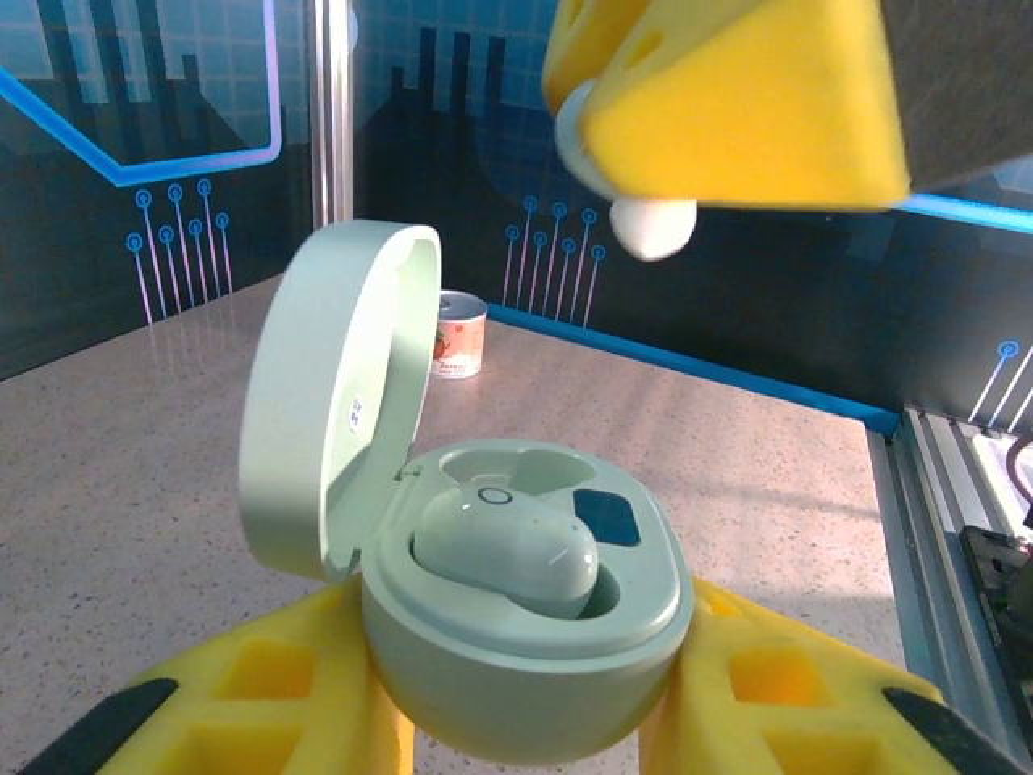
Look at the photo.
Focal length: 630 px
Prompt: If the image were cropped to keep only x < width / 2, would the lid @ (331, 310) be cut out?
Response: no

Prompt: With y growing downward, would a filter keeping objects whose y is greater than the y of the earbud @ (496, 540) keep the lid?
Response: no

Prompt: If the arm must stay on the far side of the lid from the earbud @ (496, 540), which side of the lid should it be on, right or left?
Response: left

